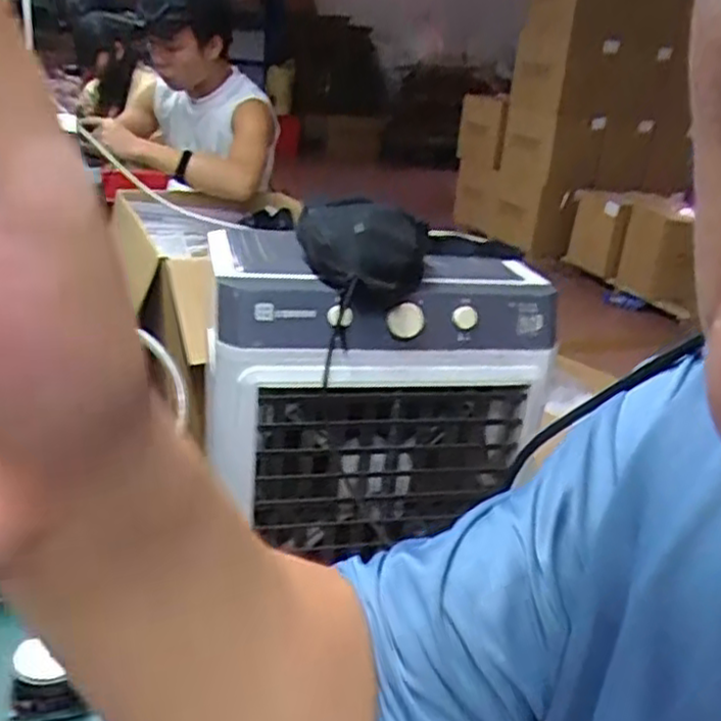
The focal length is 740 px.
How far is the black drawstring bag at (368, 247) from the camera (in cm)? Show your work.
Opposite edges: (296, 238), (427, 238)
Real size ~ 15.5 cm
Size in pixels = 427 - 296 = 131 px
Distance from the camera = focal length * real size / size in pixels = 740 * 15.5 / 131 = 87.6 cm
